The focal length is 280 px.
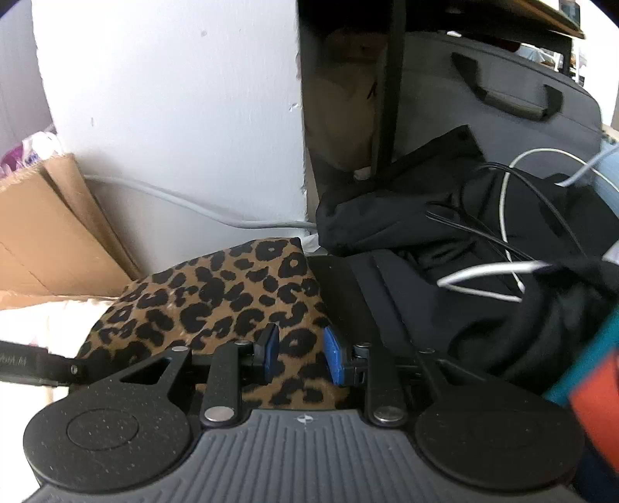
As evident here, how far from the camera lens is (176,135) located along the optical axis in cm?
21.1

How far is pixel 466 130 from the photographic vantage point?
325mm

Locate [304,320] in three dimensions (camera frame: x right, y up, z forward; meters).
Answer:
(-0.003, -0.035, 0.186)

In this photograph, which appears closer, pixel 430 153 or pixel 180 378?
pixel 180 378

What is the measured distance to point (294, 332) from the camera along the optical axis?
182 millimetres

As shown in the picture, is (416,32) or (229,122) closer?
(229,122)

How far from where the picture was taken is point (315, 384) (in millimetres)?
163

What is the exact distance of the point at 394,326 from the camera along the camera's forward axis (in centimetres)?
21.3

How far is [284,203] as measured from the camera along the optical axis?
0.879ft

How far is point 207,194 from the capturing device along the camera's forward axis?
0.252 metres

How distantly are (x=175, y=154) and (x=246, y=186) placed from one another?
72 millimetres

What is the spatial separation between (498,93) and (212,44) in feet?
1.218

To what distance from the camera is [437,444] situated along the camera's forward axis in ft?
0.146

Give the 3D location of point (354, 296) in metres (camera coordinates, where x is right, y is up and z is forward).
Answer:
(0.040, -0.026, 0.248)

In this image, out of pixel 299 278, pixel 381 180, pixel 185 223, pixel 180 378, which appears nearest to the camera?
pixel 180 378

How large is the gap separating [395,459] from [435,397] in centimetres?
2.5

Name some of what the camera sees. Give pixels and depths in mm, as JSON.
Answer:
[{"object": "dark suitcase", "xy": [503, 101], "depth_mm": 291}]

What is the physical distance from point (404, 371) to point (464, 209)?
0.227 m
